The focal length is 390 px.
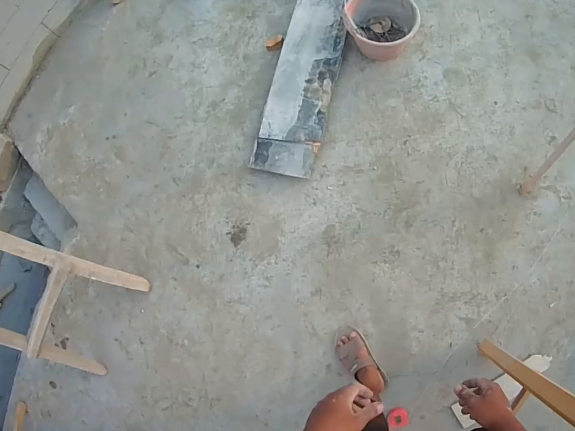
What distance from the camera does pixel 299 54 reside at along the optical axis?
4.573ft

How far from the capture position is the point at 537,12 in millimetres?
1263

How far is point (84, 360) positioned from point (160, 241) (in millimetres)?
687

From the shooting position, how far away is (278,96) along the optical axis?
4.565 ft

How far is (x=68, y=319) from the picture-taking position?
1546mm

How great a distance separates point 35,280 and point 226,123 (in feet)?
6.403

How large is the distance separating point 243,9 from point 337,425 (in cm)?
161.6

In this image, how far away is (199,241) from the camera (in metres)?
1.475

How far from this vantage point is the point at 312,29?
4.555 feet

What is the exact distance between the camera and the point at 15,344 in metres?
1.115

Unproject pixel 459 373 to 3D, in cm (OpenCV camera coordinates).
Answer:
(57.9, 57.1, 119.9)

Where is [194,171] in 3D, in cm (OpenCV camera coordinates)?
(-37.2, -16.7, 150.8)

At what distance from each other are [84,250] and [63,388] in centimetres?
68.3

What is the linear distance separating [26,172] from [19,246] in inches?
44.50

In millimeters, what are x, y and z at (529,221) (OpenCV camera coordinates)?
(864, 35, 1211)

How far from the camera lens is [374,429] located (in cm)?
71.5

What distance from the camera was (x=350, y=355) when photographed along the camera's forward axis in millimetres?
1242
